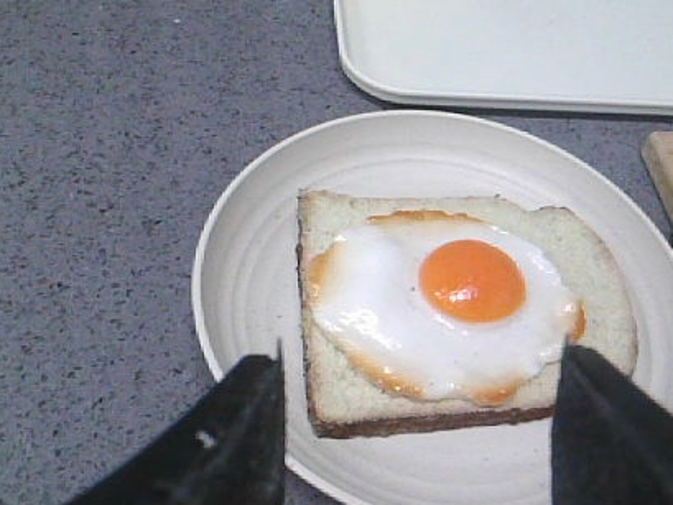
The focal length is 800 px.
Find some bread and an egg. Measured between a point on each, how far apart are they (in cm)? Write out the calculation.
Bread: pixel (351, 405), depth ≈ 28.3 cm
Egg: pixel (445, 306), depth ≈ 30.7 cm
Difference across the image ≈ 4.6 cm
Depth difference = 30.7 − 28.3 = 2.4 cm
Distance = √(difference across the image² + depth difference²) = √(4.6² + 2.4²) = 5.2 cm
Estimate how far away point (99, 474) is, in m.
0.269
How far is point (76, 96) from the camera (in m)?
0.385
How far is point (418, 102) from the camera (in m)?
0.418
